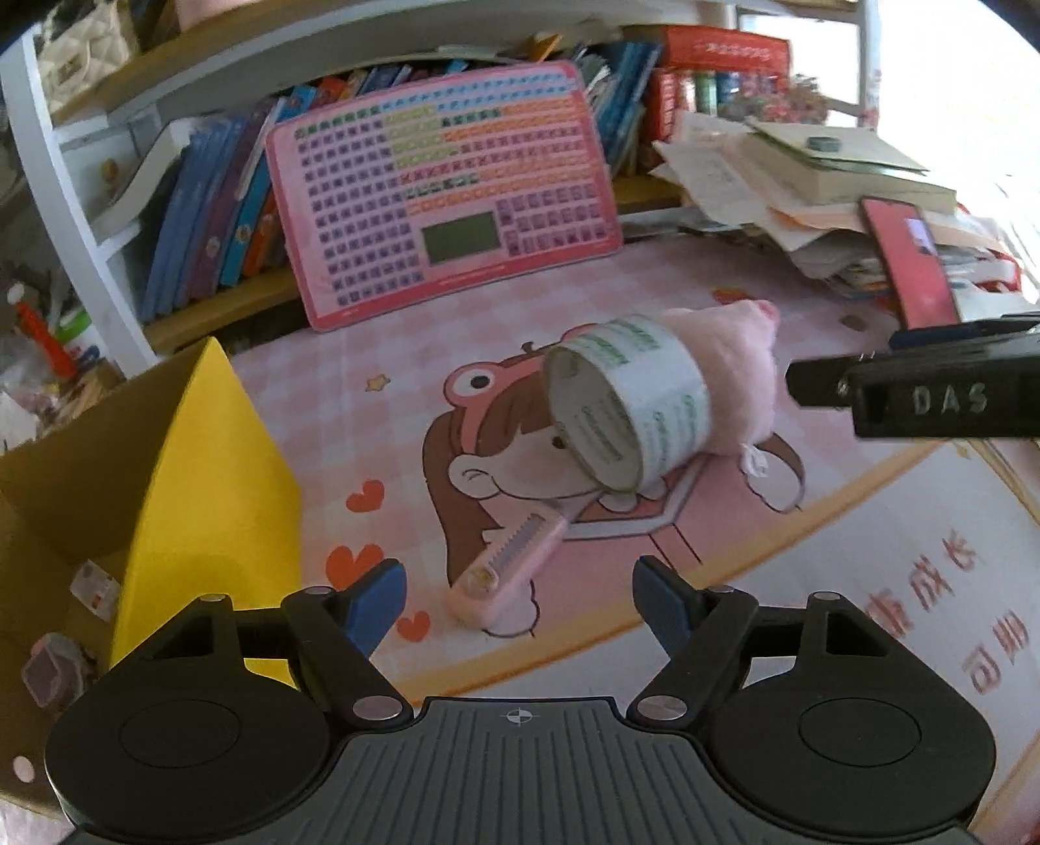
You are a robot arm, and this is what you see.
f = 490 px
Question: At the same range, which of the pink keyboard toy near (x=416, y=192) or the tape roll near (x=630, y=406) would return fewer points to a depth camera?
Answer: the tape roll

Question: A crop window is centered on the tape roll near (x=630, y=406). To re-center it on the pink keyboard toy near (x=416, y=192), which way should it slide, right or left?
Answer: left

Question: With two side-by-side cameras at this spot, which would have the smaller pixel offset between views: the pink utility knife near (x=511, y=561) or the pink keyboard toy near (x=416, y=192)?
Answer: the pink keyboard toy

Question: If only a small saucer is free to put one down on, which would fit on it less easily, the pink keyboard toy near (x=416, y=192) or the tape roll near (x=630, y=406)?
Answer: the pink keyboard toy

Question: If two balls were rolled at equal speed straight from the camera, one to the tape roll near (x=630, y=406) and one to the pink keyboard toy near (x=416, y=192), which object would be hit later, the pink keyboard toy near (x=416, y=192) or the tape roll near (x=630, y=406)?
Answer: the pink keyboard toy

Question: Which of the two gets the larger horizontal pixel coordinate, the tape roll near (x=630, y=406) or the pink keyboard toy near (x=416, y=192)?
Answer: the tape roll

